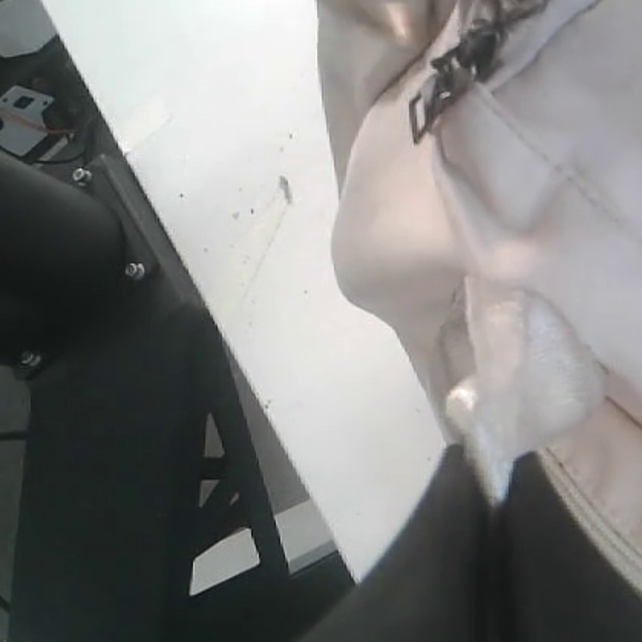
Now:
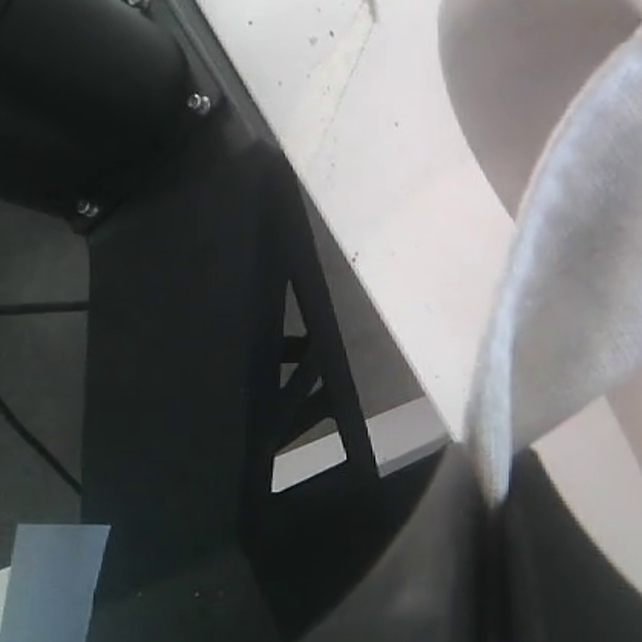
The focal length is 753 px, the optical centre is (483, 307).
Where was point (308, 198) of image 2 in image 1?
[229, 348]
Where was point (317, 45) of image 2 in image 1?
[239, 219]
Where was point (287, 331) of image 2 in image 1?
[207, 454]
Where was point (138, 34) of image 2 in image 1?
[84, 216]
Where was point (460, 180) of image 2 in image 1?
[357, 342]
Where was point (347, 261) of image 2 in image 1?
[260, 406]
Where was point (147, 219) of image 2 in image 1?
[84, 366]
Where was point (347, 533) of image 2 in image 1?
[260, 634]
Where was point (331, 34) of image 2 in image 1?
[252, 211]
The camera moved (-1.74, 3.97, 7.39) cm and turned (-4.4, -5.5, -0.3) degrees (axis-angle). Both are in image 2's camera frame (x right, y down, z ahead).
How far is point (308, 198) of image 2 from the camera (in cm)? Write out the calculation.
Match in image 1: (229, 348)
Lens distortion: small
With the camera's turn undone = (229, 348) rotated by (4.4, 5.5, 0.3) degrees = (307, 289)
Disparity in y = 289 - 198 = 91 px
Pixels from centre = 289 - 307 = -18 px
Depth = (focal length * move down - pixels from centre * move ahead) / disparity = (753 * 3.97 - (-18) * 7.39) / 91 = (2989.41 - (-133.02)) / 91 = 3122.43 / 91 = 34.3 cm
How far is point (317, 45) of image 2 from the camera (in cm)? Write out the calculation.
Match in image 1: (239, 219)
Lens distortion: small
With the camera's turn undone = (239, 219) rotated by (4.4, 5.5, 0.3) degrees = (315, 162)
Disparity in y = 162 - 45 = 117 px
Pixels from centre = 162 - 307 = -145 px
Depth = (focal length * move down - pixels from centre * move ahead) / disparity = (753 * 3.97 - (-145) * 7.39) / 117 = (2989.41 - (-1071.55)) / 117 = 4060.96 / 117 = 34.7 cm
